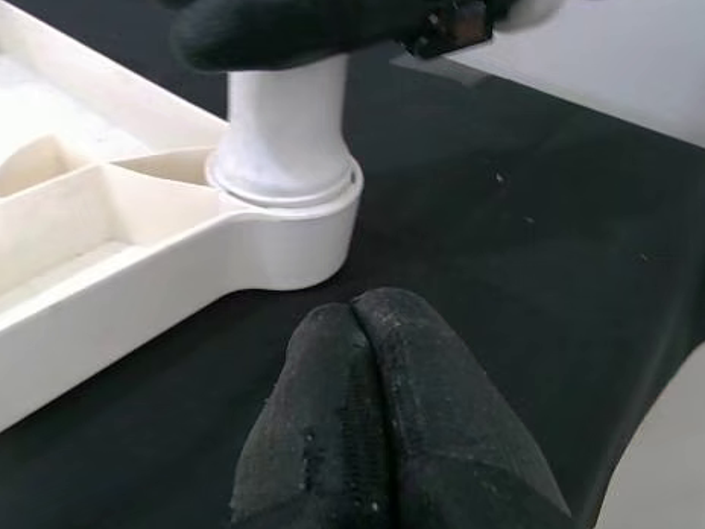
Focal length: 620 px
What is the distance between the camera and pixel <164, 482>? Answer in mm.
about 168 millimetres
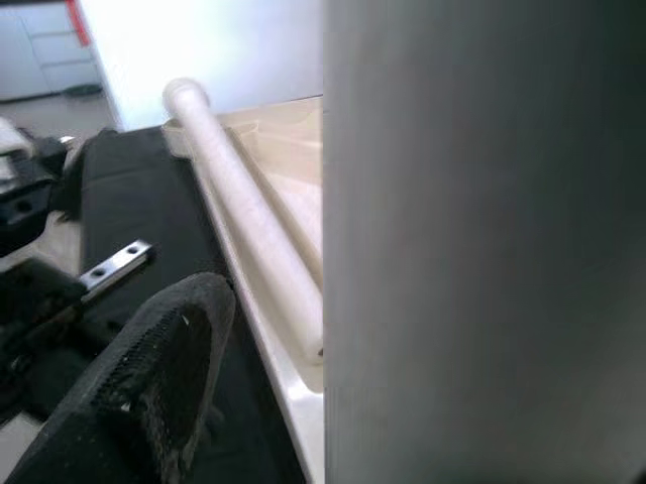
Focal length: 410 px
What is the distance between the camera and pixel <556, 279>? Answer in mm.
about 44 millimetres
